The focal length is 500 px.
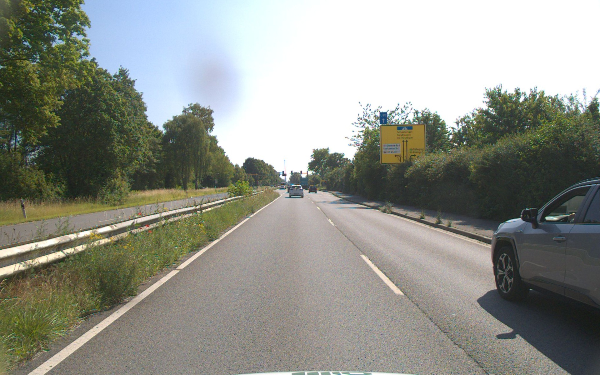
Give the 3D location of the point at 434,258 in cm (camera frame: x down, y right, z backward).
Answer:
(150, 274, -1070)

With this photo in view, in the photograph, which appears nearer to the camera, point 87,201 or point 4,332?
point 4,332

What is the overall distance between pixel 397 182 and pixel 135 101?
26.8 metres

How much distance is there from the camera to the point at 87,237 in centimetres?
749

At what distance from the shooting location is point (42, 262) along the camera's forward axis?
6.23m

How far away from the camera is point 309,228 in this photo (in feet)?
58.2

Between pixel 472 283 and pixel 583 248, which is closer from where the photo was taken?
pixel 583 248

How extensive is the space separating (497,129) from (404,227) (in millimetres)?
11625

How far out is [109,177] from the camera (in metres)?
46.0

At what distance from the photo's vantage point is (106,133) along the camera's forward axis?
42994 mm

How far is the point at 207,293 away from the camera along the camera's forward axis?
7189mm

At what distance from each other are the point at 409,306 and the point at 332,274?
2.36m

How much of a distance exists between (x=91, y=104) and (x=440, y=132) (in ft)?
107

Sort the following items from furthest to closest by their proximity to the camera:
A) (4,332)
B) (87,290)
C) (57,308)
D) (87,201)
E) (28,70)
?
(87,201)
(28,70)
(87,290)
(57,308)
(4,332)

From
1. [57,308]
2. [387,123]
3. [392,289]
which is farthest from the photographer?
[387,123]

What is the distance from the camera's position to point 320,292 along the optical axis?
7345 mm

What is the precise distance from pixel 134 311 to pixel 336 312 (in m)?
2.46

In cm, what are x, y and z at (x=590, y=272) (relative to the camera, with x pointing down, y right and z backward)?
(86, 292, -515)

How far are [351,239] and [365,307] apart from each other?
776cm

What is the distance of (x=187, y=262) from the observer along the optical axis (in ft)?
32.3

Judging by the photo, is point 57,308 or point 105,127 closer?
point 57,308

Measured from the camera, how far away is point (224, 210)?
20.1 meters

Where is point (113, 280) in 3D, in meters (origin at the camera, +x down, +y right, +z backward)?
(1.16, -2.43, -6.41)
